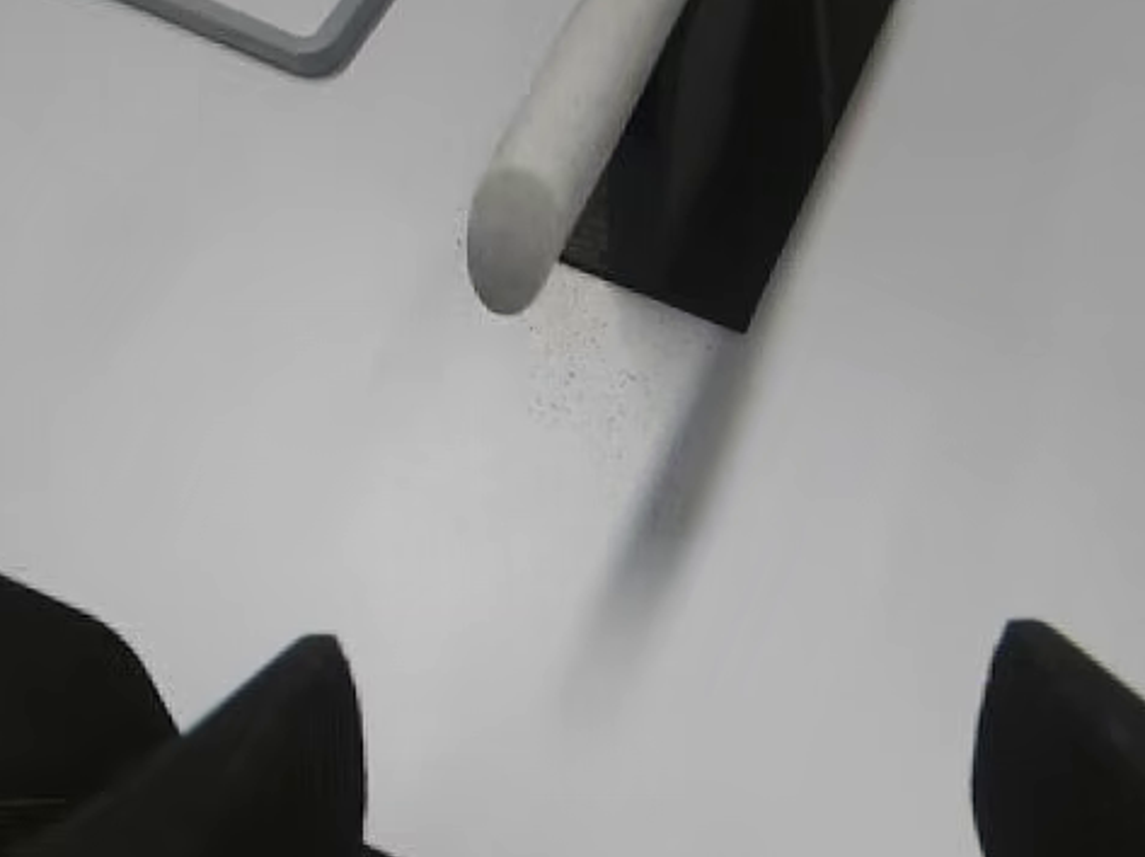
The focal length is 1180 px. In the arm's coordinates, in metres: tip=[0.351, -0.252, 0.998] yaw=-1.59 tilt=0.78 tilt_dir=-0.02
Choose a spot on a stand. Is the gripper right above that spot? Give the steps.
Stand: pixel (734, 158)
Where the gripper would land: (664, 846)
Offset right in the image ≈ 0.025 m
Offset up in the image ≈ 0.216 m
Image right, in the arm's axes = (cos(yaw), sin(yaw)) = (cos(-1.59), sin(-1.59)) = (-0.019, -1.000)
Image up, in the arm's axes = (-sin(yaw), cos(yaw)) = (1.000, -0.019)
Move = offset right * image right + offset up * image up = 0.025 * (-0.019, -1.000) + 0.216 * (1.000, -0.019) = (0.216, -0.029) m
Target = tip + move = (0.351, -0.252) + (0.216, -0.029) = (0.567, -0.281) m
Distance to move = sqrt(0.216^2 + (-0.029)^2) = 0.218 m
Lined up (within 0.02 m)? 0.218 >= 0.02, so no
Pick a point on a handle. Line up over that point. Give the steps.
Handle: pixel (577, 110)
Where the gripper would land: (664, 846)
Offset right in the image ≈ -0.017 m
Offset up in the image ≈ 0.129 m
Image right, in the arm's axes = (cos(yaw), sin(yaw)) = (cos(-1.59), sin(-1.59)) = (-0.019, -1.000)
Image up, in the arm's axes = (-sin(yaw), cos(yaw)) = (1.000, -0.019)
Move = offset right * image right + offset up * image up = -0.017 * (-0.019, -1.000) + 0.129 * (1.000, -0.019) = (0.129, 0.015) m
Target = tip + move = (0.351, -0.252) + (0.129, 0.015) = (0.480, -0.237) m
Distance to move = sqrt(0.129^2 + 0.015^2) = 0.130 m
Lined up before the move (within 0.02 m)? 0.130 >= 0.02, so no
